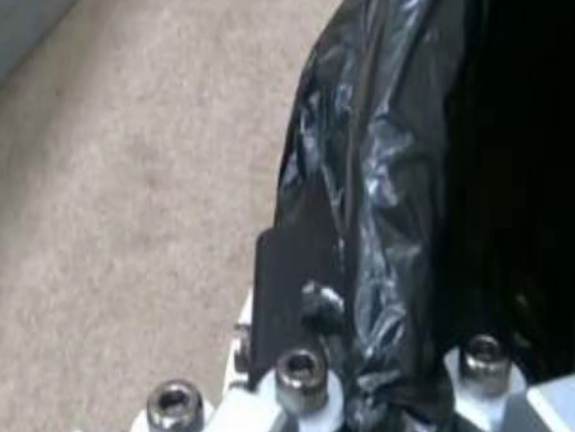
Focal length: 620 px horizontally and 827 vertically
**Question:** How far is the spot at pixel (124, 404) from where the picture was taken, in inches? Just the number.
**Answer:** 17.4

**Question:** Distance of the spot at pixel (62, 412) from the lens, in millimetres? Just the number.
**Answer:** 451

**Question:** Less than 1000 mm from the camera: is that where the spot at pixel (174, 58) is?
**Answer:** Yes.

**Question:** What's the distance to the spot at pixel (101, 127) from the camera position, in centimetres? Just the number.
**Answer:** 58.5

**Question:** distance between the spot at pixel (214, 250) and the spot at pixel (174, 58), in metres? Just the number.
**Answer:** 0.188

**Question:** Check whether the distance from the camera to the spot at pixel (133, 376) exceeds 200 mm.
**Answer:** Yes.

